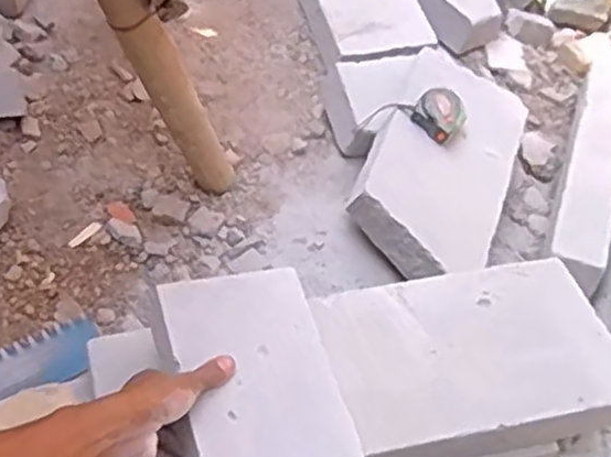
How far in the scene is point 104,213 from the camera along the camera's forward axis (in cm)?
113.1

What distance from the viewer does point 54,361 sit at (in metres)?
0.938

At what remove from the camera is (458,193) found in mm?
1152

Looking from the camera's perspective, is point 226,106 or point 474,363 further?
point 226,106

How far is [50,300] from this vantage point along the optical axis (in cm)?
102.4

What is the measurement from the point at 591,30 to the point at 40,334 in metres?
1.444

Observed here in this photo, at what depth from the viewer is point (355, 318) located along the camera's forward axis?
90.7 cm

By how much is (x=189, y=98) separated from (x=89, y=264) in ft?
0.925

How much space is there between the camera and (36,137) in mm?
1186

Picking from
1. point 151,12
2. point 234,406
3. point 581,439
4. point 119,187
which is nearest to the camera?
point 234,406

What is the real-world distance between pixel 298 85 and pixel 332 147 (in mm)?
169

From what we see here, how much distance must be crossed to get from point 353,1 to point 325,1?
5.3 cm

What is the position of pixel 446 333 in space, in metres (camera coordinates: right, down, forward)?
(0.161, 0.123, 0.918)

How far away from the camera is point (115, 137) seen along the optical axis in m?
1.238

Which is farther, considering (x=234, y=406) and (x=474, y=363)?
(x=474, y=363)

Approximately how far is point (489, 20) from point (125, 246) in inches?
35.74

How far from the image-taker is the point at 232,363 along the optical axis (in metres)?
0.695

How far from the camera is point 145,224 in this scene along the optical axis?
1132 mm

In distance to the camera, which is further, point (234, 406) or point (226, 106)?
point (226, 106)

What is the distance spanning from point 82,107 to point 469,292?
2.325 ft

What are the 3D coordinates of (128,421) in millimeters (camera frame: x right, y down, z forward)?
(-140, 153, 585)

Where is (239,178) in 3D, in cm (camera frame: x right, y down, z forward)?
(-11.0, -8.2, 124.6)

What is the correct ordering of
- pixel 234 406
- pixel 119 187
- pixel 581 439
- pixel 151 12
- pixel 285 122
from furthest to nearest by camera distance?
pixel 285 122
pixel 119 187
pixel 581 439
pixel 151 12
pixel 234 406
